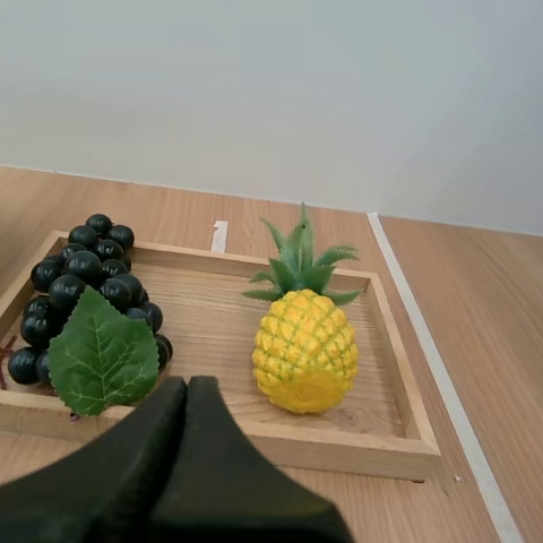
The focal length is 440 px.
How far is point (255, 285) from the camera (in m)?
0.34
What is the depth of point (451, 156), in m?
0.45
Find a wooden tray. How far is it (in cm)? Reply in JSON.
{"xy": [377, 434], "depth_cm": 24.8}
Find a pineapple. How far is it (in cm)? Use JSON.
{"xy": [307, 351], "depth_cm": 21.9}
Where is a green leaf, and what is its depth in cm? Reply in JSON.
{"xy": [103, 355], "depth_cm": 21.8}
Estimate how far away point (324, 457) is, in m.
0.23
